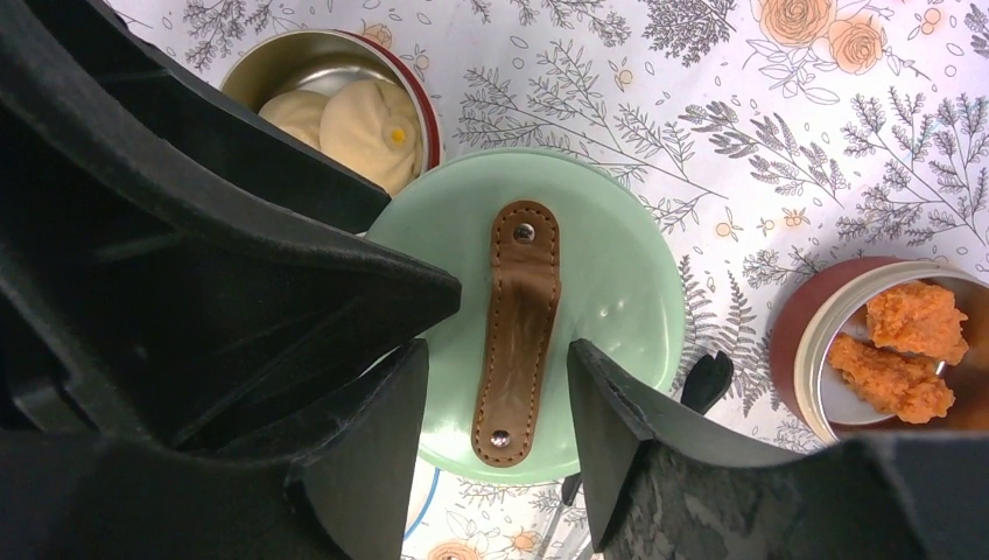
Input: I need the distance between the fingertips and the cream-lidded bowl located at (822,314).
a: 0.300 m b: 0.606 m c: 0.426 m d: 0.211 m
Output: d: 0.211 m
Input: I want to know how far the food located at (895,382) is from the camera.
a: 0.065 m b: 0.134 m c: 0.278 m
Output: c: 0.278 m
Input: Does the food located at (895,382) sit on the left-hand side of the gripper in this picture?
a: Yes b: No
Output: b: No
